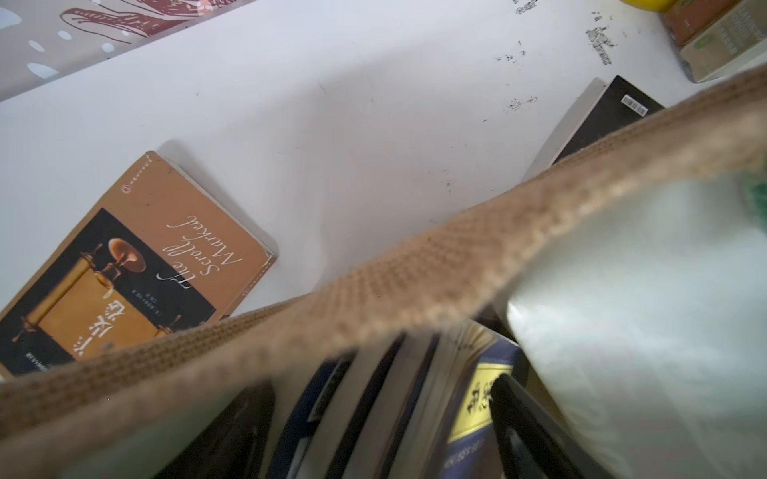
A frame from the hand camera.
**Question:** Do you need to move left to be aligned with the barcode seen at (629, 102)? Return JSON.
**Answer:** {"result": false}

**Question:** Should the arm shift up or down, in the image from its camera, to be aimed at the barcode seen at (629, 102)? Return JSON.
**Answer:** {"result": "up"}

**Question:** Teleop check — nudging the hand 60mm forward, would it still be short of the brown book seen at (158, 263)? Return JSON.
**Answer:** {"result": true}

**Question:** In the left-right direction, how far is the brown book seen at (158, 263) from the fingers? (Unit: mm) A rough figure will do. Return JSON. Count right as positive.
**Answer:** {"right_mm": -200}

